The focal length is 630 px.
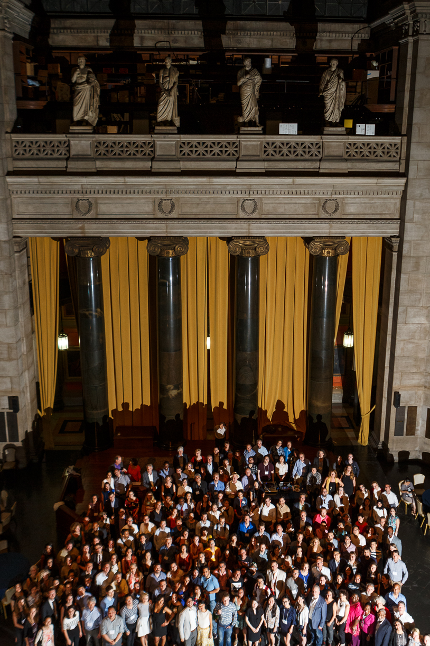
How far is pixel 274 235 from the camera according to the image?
1660 cm

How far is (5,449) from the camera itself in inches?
678

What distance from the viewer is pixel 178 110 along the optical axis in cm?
1735

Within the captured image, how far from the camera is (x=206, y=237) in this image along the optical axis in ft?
58.1

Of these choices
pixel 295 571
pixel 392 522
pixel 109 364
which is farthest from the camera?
pixel 109 364

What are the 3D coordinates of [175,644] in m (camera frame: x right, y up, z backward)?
(-0.71, -5.71, -11.14)

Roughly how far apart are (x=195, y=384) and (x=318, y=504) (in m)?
6.38

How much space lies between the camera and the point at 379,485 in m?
15.1

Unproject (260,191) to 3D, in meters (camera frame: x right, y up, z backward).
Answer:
(1.16, 3.39, -16.18)

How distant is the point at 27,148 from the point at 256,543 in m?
10.9

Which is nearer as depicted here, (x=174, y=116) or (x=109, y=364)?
(x=174, y=116)

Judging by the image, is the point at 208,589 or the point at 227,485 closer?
the point at 208,589

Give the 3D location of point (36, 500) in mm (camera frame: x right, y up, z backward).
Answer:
(-4570, -4523, -15991)

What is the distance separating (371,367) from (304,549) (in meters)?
7.44

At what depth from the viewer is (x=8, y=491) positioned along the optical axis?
16.3 metres

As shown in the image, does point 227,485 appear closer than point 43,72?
Yes

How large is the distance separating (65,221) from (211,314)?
4991 millimetres

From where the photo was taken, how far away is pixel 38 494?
16256mm

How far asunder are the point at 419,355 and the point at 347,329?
9.19 ft

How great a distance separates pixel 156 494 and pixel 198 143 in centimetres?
872

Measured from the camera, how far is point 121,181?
1591 centimetres

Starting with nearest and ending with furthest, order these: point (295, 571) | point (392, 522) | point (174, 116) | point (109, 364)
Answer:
point (295, 571) → point (392, 522) → point (174, 116) → point (109, 364)

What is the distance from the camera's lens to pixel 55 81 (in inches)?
717
